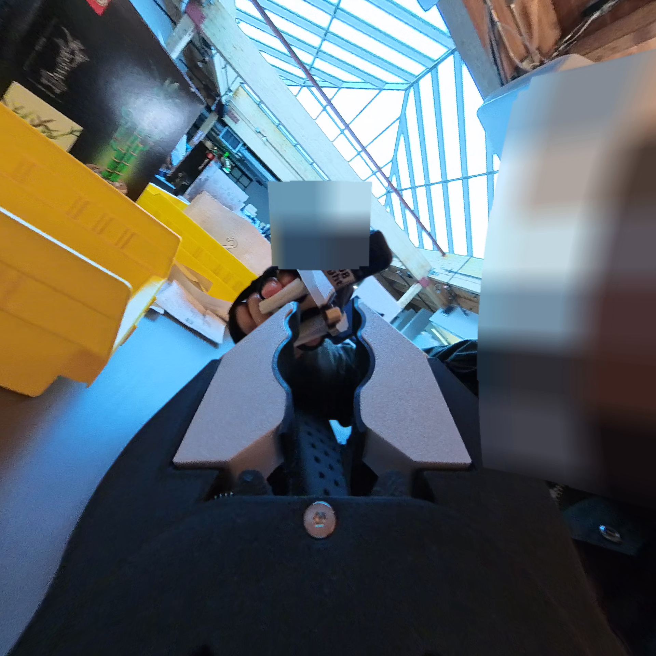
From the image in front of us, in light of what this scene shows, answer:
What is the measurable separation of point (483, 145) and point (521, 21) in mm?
2811

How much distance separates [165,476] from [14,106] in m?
0.449

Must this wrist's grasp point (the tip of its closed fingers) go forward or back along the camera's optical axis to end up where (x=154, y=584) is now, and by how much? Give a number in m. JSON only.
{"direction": "back", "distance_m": 0.110}

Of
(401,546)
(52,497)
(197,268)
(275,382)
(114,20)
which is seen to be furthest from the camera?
(197,268)

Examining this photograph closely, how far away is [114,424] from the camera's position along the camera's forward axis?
198mm

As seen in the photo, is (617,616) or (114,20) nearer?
(617,616)

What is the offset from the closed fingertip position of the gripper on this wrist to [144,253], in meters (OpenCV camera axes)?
(-0.214, -0.073, 0.169)

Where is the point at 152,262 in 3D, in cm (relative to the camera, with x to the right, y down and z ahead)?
(-20.9, -7.8, 32.8)

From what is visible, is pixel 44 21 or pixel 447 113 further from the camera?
pixel 447 113

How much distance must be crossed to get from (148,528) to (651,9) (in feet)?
10.120

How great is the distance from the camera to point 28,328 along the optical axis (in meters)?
0.151

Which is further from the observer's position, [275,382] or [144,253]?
[144,253]

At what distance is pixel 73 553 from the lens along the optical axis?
0.049 meters

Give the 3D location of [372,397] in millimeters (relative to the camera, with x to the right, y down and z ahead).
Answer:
(13, 20, 79)

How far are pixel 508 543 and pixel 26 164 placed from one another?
1.411ft

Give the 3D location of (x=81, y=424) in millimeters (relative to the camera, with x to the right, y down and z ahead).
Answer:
(-162, 63, 181)

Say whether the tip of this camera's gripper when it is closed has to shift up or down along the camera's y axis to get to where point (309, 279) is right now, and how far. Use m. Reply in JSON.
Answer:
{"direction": "up", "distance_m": 0.020}

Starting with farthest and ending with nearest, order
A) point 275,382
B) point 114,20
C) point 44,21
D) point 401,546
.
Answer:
1. point 114,20
2. point 44,21
3. point 275,382
4. point 401,546

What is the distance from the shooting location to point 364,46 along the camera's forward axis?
4818 mm

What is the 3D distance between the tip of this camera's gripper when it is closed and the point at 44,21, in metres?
0.404

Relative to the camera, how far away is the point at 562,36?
6.759 ft

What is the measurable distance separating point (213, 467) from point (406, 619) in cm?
4.5

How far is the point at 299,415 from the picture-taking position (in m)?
0.391

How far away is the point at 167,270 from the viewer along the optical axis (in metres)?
0.338

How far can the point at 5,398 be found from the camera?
0.162 m

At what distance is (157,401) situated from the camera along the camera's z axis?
0.803 ft
